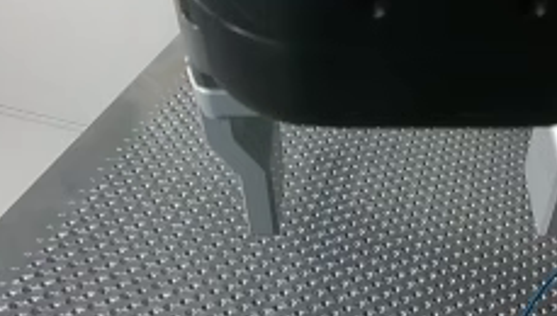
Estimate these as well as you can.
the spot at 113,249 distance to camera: 71.8 centimetres
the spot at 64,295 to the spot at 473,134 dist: 52.6 centimetres
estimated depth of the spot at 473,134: 92.4 centimetres
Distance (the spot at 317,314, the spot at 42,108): 152.6 centimetres
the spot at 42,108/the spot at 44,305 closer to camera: the spot at 44,305
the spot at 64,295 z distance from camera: 66.6 centimetres
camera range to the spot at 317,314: 66.3 centimetres
